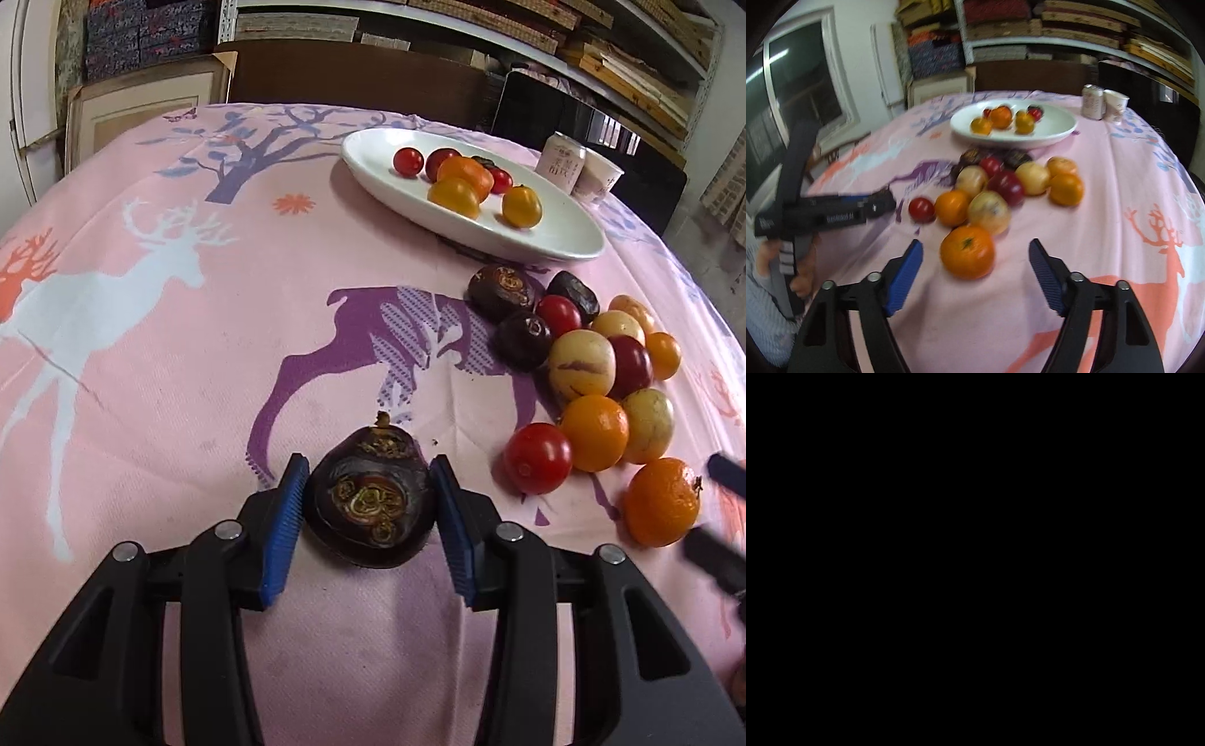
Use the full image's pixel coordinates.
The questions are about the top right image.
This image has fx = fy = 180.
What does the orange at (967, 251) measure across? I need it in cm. 4.3 centimetres
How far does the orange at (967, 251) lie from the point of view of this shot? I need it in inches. 4.8 inches
